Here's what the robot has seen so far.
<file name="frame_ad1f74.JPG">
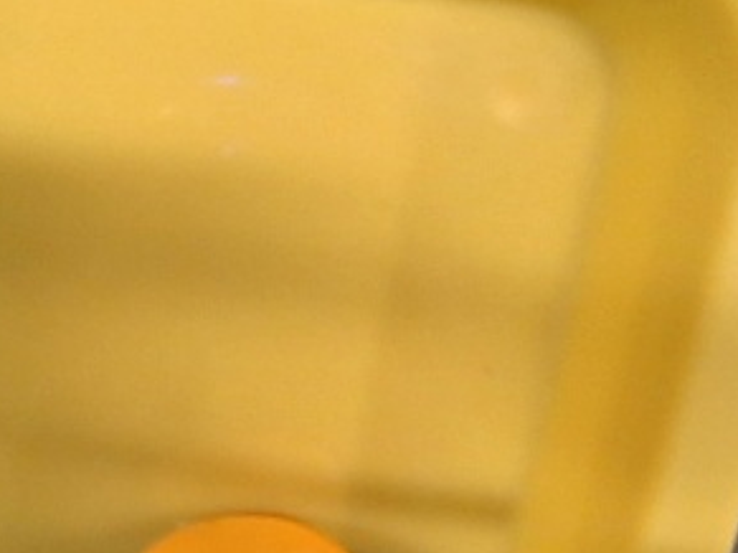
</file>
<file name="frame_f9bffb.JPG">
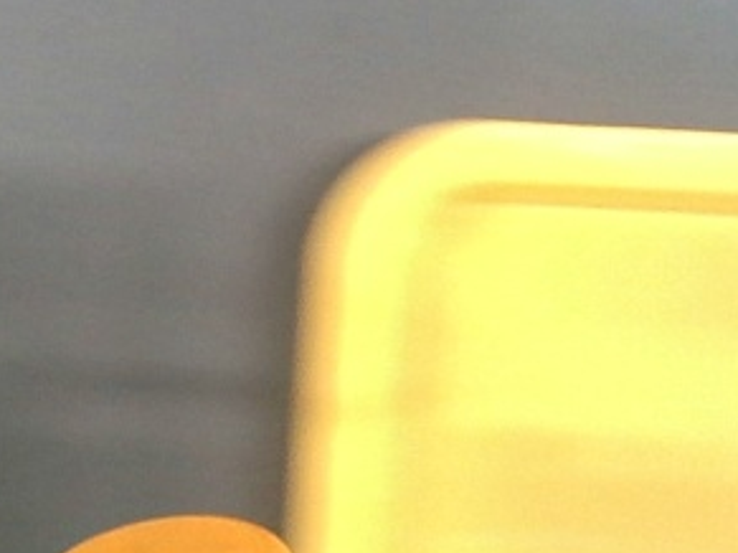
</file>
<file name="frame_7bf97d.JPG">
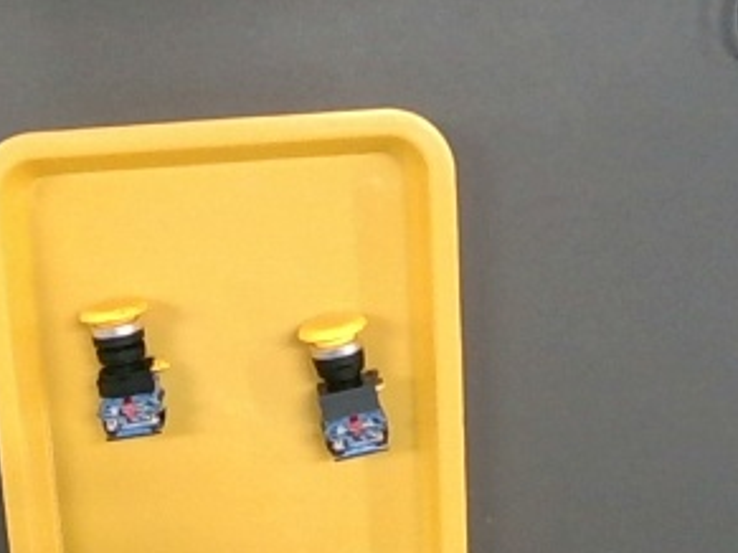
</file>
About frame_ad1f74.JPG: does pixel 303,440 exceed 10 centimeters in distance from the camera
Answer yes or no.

Yes.

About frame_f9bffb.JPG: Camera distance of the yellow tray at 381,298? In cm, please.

It's about 25 centimeters away.

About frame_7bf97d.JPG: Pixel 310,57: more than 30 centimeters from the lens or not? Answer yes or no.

Yes.

